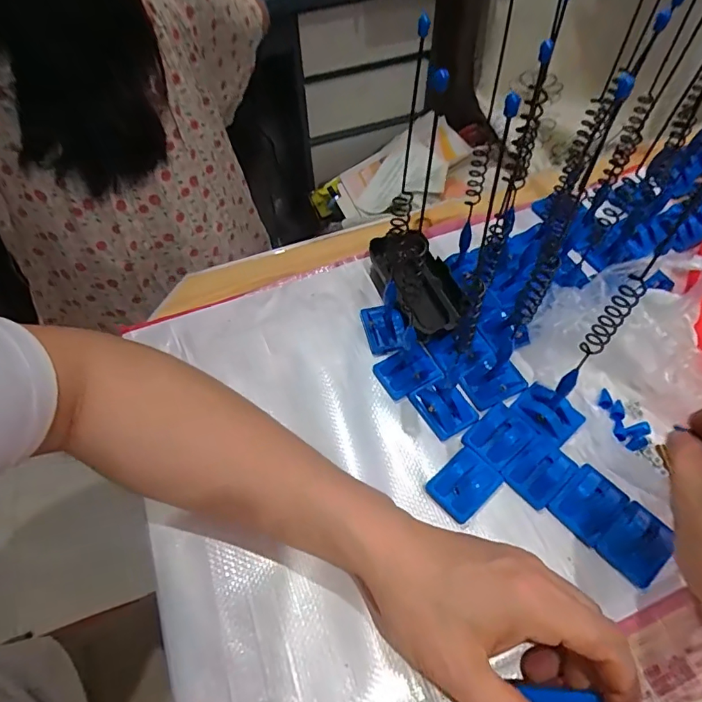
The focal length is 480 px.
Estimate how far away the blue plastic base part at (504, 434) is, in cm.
33.6
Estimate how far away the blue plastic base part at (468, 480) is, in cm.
31.9
